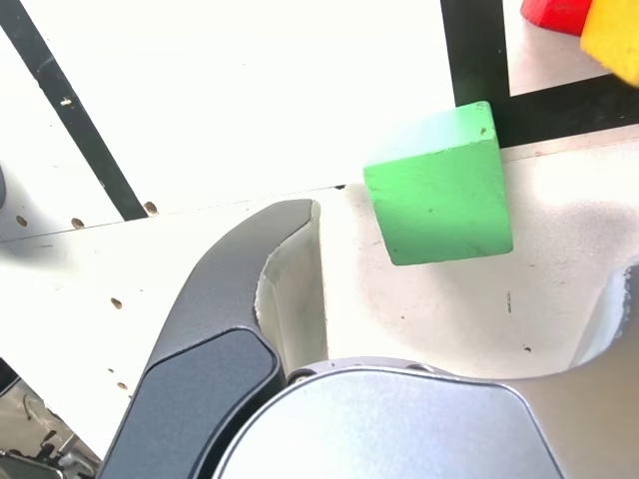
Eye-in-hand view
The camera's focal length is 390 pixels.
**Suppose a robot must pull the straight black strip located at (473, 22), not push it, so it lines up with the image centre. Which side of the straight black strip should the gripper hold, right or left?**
left

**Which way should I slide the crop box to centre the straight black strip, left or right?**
right

